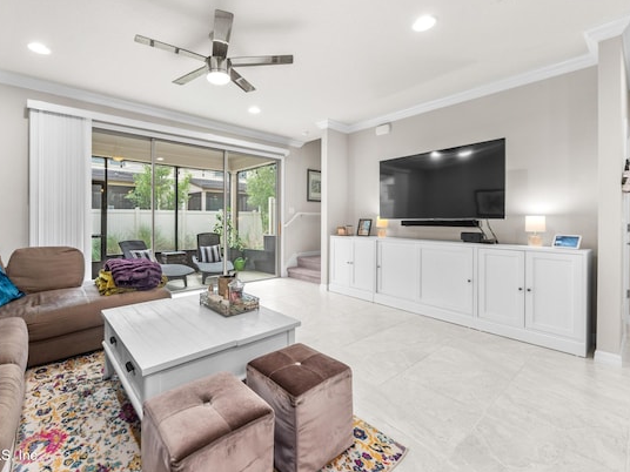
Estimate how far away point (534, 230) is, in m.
2.96
